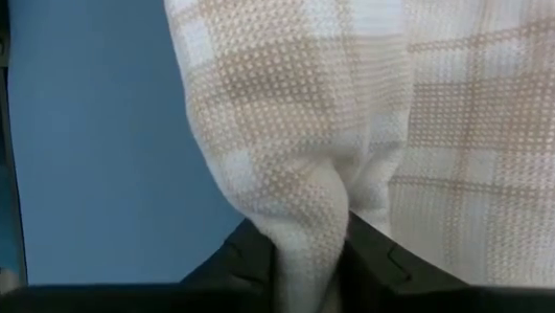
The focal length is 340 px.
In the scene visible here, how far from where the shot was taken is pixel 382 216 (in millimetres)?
105

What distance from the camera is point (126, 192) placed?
15.3 centimetres

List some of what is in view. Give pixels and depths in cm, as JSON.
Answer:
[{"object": "roll", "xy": [303, 200], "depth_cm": 7.2}]

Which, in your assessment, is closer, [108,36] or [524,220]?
[524,220]

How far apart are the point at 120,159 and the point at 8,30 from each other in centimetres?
9.1

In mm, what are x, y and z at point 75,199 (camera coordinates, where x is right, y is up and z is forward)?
(-101, -21, 167)

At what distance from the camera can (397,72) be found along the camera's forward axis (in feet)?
0.310

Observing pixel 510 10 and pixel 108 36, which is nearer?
pixel 510 10

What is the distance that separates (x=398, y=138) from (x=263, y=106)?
0.048 metres

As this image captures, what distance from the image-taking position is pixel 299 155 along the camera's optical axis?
74mm

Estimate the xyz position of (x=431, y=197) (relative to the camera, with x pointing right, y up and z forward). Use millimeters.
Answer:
(47, -12, 105)

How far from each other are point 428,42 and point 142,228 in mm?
136

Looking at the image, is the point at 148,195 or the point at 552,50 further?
the point at 148,195

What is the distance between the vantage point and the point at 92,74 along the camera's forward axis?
0.149m

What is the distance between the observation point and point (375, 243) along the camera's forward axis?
0.076 m

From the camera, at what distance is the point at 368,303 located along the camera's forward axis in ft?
0.223

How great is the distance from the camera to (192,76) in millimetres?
76

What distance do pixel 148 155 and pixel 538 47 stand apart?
138mm
